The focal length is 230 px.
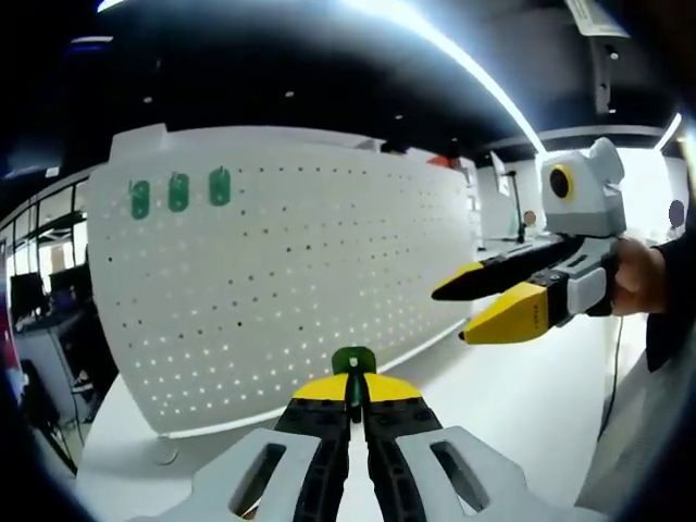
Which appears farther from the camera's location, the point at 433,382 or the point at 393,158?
the point at 393,158

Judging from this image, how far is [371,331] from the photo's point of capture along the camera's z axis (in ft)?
1.17

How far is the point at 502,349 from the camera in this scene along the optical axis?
0.36 metres

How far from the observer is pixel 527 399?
21.3 centimetres

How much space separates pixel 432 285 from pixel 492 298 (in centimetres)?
33.8

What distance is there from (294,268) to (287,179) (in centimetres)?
11.1

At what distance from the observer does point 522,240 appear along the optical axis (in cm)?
173.6

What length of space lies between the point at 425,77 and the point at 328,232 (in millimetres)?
2818

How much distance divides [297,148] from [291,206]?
80 millimetres

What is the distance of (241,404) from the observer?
24.6cm

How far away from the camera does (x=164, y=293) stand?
0.19 m

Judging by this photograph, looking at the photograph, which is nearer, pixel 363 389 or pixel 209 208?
pixel 363 389

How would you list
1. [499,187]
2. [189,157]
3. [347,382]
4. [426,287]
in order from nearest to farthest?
[347,382] < [189,157] < [426,287] < [499,187]

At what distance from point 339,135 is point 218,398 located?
3.33 meters

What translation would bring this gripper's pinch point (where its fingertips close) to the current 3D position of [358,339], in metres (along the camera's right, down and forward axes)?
(0.011, 0.063, 0.220)

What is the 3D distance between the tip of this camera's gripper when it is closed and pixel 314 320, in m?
0.19

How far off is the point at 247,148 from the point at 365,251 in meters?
0.22

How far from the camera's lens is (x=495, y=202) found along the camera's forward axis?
4.39 m

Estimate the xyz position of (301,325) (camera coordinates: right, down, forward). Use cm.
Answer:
(-6.7, 7.8, 29.2)

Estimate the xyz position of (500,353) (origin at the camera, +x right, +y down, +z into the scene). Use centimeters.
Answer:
(27.7, 16.4, 34.6)

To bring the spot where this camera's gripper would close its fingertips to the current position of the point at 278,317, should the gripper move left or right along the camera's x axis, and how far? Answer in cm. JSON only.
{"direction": "left", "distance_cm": 9.0}

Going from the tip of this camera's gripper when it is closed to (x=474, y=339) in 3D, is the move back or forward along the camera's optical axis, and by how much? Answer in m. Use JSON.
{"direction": "back", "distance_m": 0.026}

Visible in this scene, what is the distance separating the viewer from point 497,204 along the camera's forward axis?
14.295 ft

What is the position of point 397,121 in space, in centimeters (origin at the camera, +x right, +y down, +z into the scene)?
(64.3, -209.4, 283.2)

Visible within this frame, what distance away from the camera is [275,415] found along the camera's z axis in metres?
0.27

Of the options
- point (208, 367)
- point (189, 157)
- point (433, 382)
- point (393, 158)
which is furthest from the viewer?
point (393, 158)

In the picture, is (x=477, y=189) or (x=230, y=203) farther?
(x=477, y=189)
